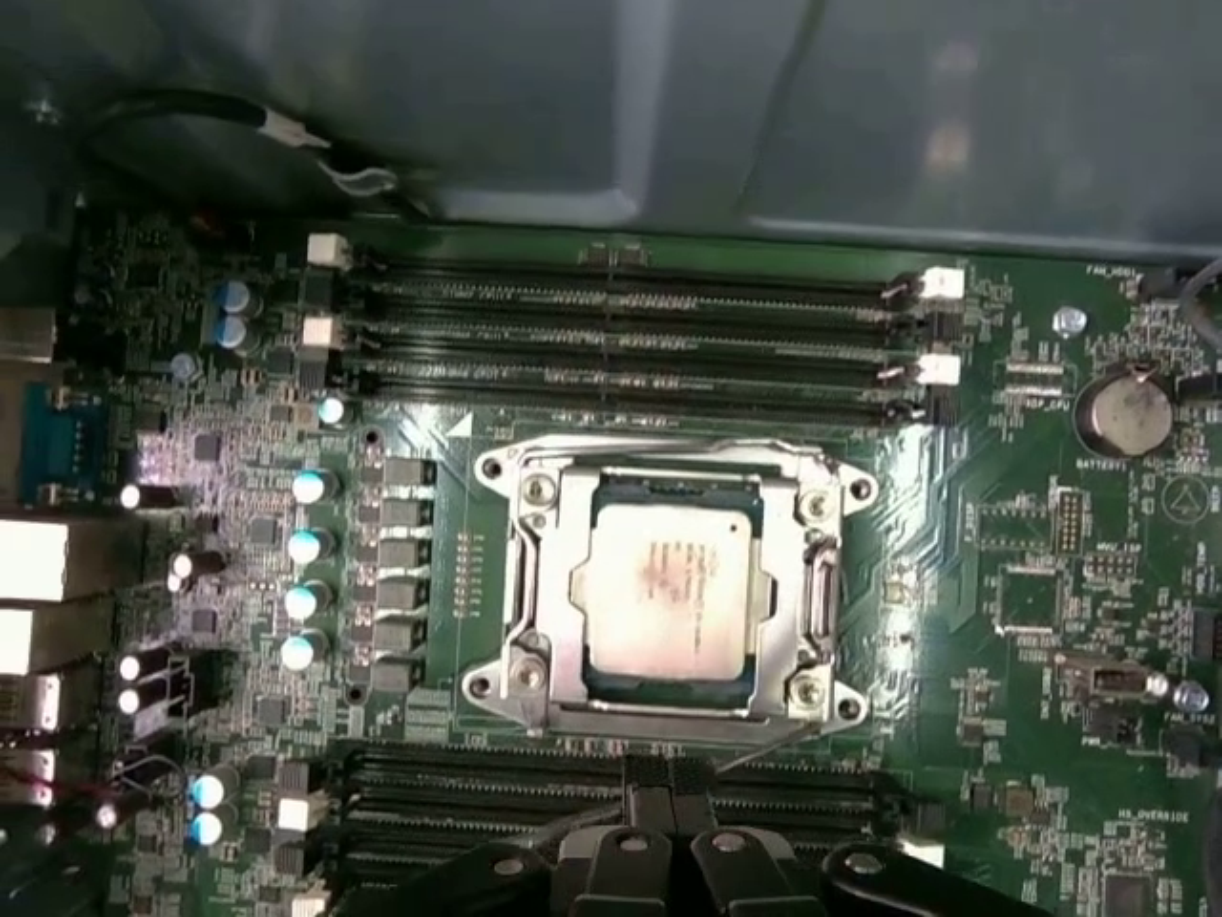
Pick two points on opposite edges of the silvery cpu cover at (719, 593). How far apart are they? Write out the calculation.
True size ~ 8.3 cm
Opposite edges: (506, 586), (838, 598)
Size in the image = sqrt((838 - 506)**2 + (598 - 586)**2) = 332 px
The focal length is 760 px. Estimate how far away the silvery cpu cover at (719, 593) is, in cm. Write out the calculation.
Depth = focal length * true size / size in the image = 760 * 8.3 / 332 = 19.0 cm
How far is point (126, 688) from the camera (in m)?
0.19
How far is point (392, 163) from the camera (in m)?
0.17
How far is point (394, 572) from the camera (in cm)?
19.1
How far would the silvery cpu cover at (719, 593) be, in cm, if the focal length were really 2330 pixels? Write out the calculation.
Depth = focal length * true size / size in the image = 2330 * 8.3 / 332 = 58.2 cm
